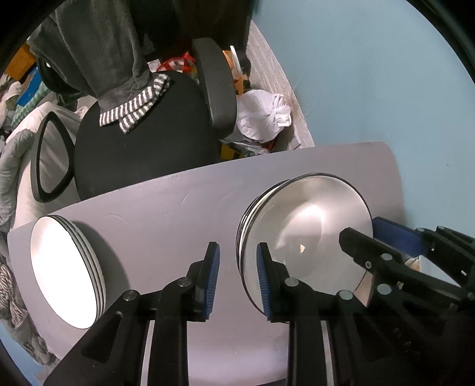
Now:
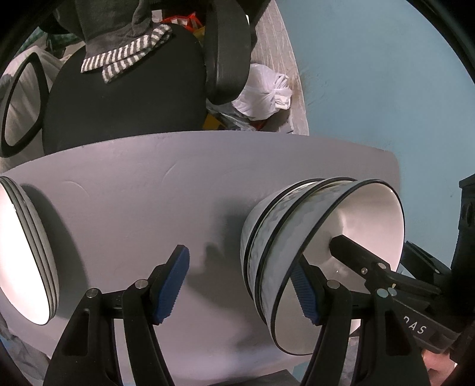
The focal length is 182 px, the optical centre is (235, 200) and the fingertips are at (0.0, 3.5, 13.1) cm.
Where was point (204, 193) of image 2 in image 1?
[211, 211]
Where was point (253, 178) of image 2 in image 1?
[245, 194]
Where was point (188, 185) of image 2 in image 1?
[199, 207]
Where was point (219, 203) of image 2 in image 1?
[224, 217]
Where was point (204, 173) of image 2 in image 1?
[209, 196]
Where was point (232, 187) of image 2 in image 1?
[231, 203]
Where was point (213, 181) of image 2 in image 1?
[216, 201]
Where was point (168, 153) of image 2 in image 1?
[181, 187]
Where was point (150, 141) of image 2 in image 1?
[167, 180]
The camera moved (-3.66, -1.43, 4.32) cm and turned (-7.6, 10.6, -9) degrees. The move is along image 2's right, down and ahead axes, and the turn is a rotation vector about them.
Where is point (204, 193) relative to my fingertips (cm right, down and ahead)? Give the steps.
Same point in image 1: (211, 211)
Lens distortion: small
With the camera's turn undone = (211, 211) rotated by (7.6, -10.6, 9) degrees = (176, 180)
Shift in x = 176 - 204 = -28 px
Pixels from centre = 176 - 235 = -59 px
Depth = (focal length × move right - pixels from centre × move ahead) / shift = (182 × (-3.66) - (-59) × 4.32) / (-28) = (-666.12 - (-254.88)) / (-28) = -411.24 / (-28) = 14.7 cm
Right of the camera = (x - centre x) × depth / focal length = (204 - 235) × 14.7 / 182 = -2.5 cm
Down from the camera = (y - centre y) × depth / focal length = (193 - 200) × 14.7 / 182 = -0.6 cm
From the fingertips = (right, down, depth) - fingertips = (-2.5, -0.6, 14.7) - (0.0, 3.5, 13.1) = (-2.5, -4.1, 1.6) cm
Between the fingers? no
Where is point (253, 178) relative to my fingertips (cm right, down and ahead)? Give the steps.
Same point in image 1: (245, 194)
Lens distortion: small
With the camera's turn undone = (245, 194) rotated by (7.6, -10.6, 9) degrees = (214, 168)
Shift in x = 214 - 253 = -39 px
Pixels from centre = 214 - 235 = -21 px
Depth = (focal length × move right - pixels from centre × move ahead) / shift = (182 × (-3.66) - (-21) × 4.32) / (-39) = (-666.12 - (-90.72)) / (-39) = -575.4 / (-39) = 14.8 cm
Right of the camera = (x - centre x) × depth / focal length = (253 - 235) × 14.8 / 182 = 1.5 cm
Down from the camera = (y - centre y) × depth / focal length = (178 - 200) × 14.8 / 182 = -1.8 cm
From the fingertips = (right, down, depth) - fingertips = (1.5, -1.8, 14.8) - (0.0, 3.5, 13.1) = (1.5, -5.3, 1.7) cm
Between the fingers? no
